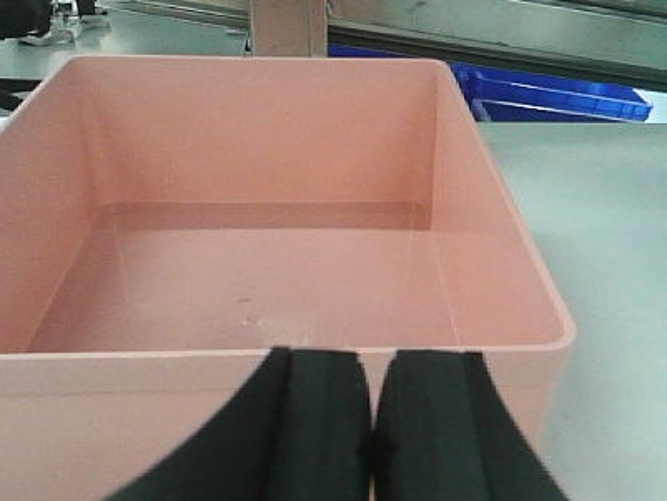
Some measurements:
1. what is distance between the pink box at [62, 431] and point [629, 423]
About 24.8 cm.
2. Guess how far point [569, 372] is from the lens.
About 40.9 cm.
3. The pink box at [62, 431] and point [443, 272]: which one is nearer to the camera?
The pink box at [62, 431].
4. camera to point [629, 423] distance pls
About 37.6 cm.
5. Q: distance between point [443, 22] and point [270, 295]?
About 37.1 cm.
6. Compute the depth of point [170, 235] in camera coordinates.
About 51.8 cm.
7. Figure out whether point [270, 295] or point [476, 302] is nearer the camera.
Point [476, 302].
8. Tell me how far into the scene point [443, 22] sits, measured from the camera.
About 71.8 cm.
